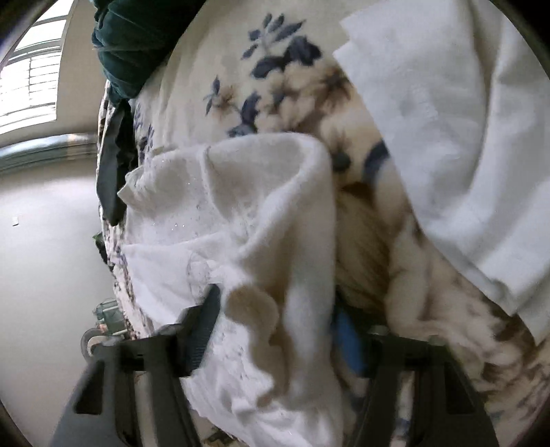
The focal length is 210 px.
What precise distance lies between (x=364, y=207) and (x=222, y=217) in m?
0.108

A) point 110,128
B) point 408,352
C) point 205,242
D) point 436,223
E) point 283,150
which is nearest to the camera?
point 408,352

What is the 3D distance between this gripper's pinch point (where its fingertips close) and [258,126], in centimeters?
11.7

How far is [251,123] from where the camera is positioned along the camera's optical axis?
14.7 centimetres

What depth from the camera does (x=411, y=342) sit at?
0.061 m

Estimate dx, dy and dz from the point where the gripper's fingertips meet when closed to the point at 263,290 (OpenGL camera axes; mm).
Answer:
(-7, 6, 21)

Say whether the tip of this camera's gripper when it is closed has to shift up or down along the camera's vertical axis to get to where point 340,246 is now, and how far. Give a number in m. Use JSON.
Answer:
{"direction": "up", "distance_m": 0.028}

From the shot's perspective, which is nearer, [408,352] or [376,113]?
[408,352]

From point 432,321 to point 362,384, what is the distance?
0.076 meters

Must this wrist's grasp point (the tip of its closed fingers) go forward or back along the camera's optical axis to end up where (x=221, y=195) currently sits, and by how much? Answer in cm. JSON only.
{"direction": "forward", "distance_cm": 2.4}

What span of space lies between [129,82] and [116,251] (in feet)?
1.894

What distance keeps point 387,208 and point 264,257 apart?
70mm

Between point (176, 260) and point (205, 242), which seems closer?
point (205, 242)

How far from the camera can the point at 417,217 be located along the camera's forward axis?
8.9 centimetres

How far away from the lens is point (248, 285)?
104mm

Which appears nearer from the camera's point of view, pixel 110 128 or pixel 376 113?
pixel 376 113

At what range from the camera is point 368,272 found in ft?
0.372

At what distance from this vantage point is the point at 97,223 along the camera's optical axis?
171.8cm

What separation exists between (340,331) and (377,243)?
0.172 feet

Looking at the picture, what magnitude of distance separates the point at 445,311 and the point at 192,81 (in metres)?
0.305

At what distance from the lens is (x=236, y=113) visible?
155mm

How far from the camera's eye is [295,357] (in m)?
0.109

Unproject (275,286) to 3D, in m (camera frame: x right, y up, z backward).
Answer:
(0.001, -0.029, -0.111)

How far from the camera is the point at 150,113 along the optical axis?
263mm

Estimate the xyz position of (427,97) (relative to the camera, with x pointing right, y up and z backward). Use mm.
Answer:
(69, 61, -61)

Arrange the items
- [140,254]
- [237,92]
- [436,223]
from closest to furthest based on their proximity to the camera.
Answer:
[436,223], [237,92], [140,254]

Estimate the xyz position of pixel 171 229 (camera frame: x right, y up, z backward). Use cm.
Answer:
(-12.9, 0.3, -24.3)
